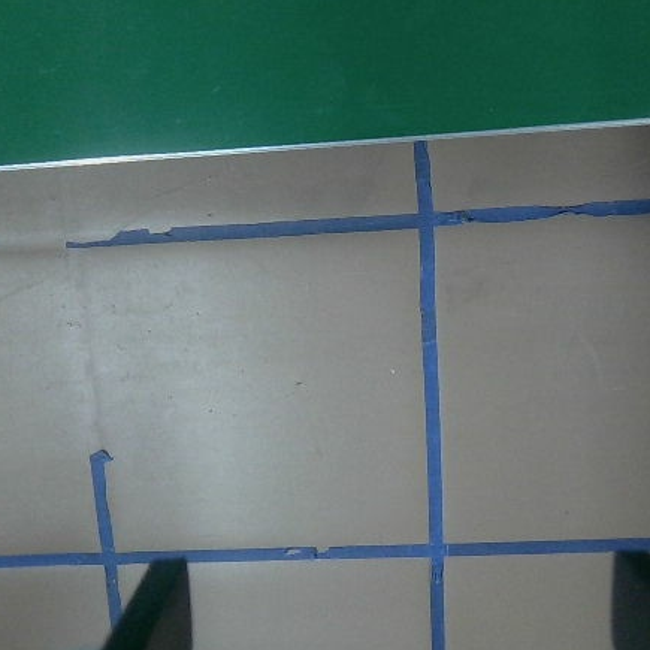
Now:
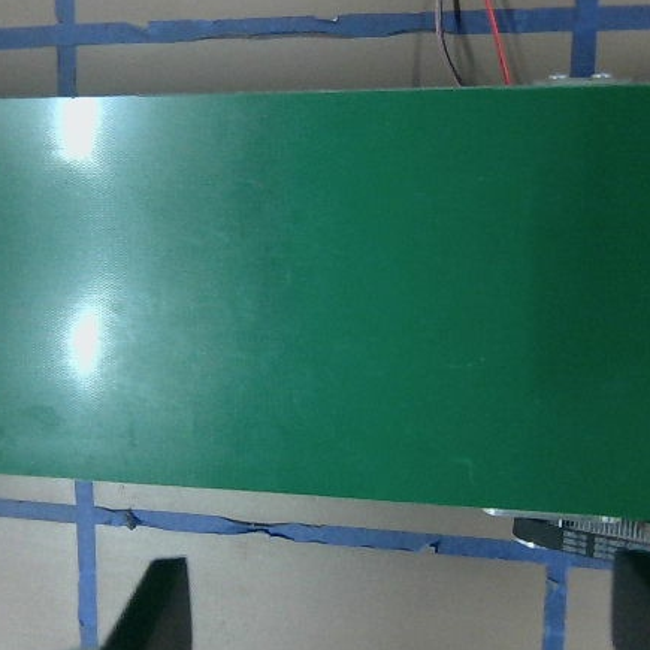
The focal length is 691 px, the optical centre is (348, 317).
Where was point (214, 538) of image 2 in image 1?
[532, 223]
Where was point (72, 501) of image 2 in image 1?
[415, 209]
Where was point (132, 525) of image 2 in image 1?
[466, 222]
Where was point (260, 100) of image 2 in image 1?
out of view
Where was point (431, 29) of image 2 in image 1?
out of view
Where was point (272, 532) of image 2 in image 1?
[577, 211]
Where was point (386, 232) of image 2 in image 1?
out of view
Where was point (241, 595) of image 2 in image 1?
[553, 266]
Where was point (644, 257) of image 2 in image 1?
out of view
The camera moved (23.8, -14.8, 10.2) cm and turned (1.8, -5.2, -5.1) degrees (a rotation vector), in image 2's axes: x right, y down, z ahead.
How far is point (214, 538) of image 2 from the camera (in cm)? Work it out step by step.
Same point in image 1: (532, 223)
Lens distortion: small
Corrected for the turn = (532, 223) rotated by (-1.8, 5.2, 5.1) degrees = (607, 263)
Shift in x = 607 − 214 = 393 px
Pixels from centre = 607 − 348 = 259 px
Depth = (focal length × move right − pixels from centre × move ahead) ÷ shift = (691 × 23.8 − 259 × 10.2) ÷ 393 = (16445.8 − 2641.8) ÷ 393 = 13804 ÷ 393 = 35.1 cm
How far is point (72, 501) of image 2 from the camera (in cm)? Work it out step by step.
Same point in image 1: (415, 209)
Lens distortion: small
Corrected for the turn = (415, 209) rotated by (-1.8, 5.2, 5.1) degrees = (487, 239)
Shift in x = 487 − 72 = 415 px
Pixels from centre = 487 − 348 = 139 px
Depth = (focal length × move right − pixels from centre × move ahead) ÷ shift = (691 × 23.8 − 139 × 10.2) ÷ 415 = (16445.8 − 1417.8) ÷ 415 = 15028 ÷ 415 = 36.2 cm
